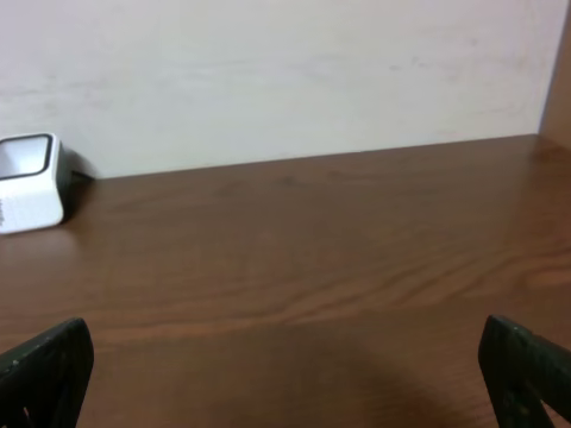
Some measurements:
The scene depth at the pale wall at <259, 71> is 53.6 cm.
Depth-wise, of the spot at pixel <45, 220> and the spot at pixel <453, 52>, the nearer is the spot at pixel <45, 220>.
The camera sees the spot at pixel <377, 127> at a depth of 60.8 cm.
From the spot at pixel <377, 127> to the spot at pixel <282, 170> it is 16.6 cm.
From the viewpoint of this photo, the spot at pixel <390, 238> is 42.9 cm away.
Comparing how far the spot at pixel <524, 104> and the spot at pixel <292, 252> are from the camera, the nearer is the spot at pixel <292, 252>.
The spot at pixel <282, 170> has a depth from the camera of 58.9 cm.
The distance from the spot at pixel <45, 220> to the spot at pixel <390, 238> is 40.5 cm.
